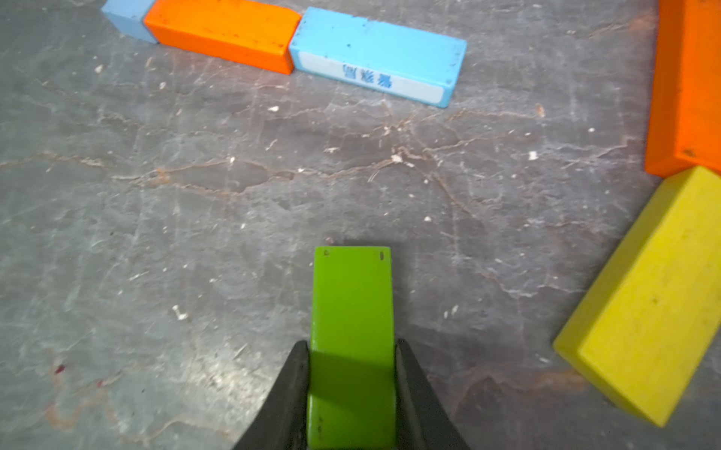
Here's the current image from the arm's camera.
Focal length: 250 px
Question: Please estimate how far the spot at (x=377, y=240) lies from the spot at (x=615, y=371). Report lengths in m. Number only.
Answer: 0.090

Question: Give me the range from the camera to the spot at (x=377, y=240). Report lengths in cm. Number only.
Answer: 11.4

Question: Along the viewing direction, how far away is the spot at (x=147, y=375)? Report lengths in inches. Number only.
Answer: 4.1

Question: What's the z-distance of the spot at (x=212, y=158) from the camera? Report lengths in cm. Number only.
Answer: 13.1

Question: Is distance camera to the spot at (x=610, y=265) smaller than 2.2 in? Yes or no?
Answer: No.

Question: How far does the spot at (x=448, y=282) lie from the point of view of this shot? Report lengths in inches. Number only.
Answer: 4.2

